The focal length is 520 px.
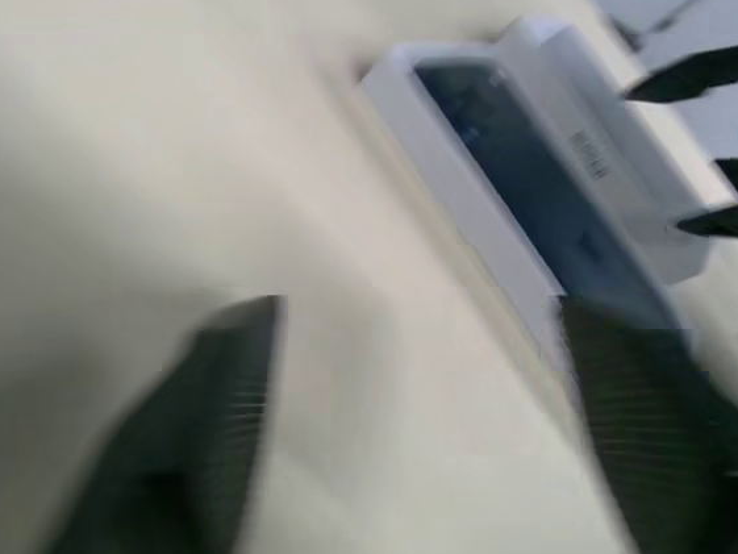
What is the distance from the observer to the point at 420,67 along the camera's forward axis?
186mm

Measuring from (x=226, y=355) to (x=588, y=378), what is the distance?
6.2 cm

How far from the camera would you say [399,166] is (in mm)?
181

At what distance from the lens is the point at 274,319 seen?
85mm

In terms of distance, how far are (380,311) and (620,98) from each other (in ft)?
0.716

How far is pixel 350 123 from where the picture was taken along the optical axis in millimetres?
176

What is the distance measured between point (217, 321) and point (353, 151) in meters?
0.104

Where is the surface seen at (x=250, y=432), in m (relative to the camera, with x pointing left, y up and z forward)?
(0.018, -0.023, 0.077)

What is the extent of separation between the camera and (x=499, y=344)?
17.1 centimetres

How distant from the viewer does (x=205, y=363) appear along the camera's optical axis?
7.0 centimetres

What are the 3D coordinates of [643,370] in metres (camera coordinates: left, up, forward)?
(-0.040, -0.014, 0.074)

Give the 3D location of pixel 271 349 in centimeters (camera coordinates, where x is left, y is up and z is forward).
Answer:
(1.5, -1.1, 8.0)

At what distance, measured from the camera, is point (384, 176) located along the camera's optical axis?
17.4cm

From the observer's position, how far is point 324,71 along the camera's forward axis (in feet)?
0.590

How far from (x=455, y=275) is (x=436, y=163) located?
39mm

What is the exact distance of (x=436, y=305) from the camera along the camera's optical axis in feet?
0.525

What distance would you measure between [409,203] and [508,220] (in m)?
0.033

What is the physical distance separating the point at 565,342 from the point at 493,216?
7.8cm
